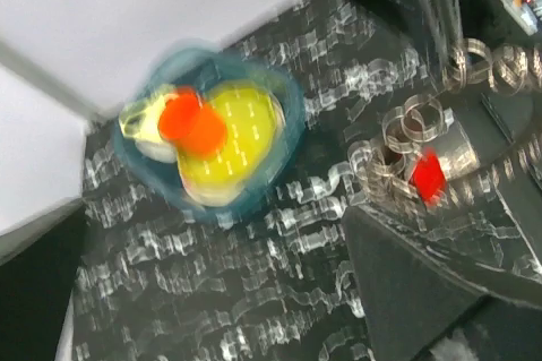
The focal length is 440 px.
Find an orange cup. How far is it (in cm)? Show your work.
Location: (189, 123)
Endpoints: (167, 105), (218, 149)
Apparent size = √((218 − 167)² + (149 − 105)²) = 67 px
Real size ≈ 11.2 cm
Depth = focal length × real size / apparent size = 440 × 11.2 / 67 = 73.6 cm
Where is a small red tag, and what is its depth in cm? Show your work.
Location: (428, 177)
Endpoints: (413, 183), (442, 171)
Apparent size = √((442 − 413)² + (183 − 171)²) = 31 px
Real size ≈ 2.0 cm
Depth = focal length × real size / apparent size = 440 × 2.0 / 31 = 28.4 cm
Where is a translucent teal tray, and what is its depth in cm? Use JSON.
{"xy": [198, 67], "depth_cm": 90.6}
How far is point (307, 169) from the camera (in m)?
0.657
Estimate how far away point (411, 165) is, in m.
0.263
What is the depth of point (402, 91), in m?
0.632
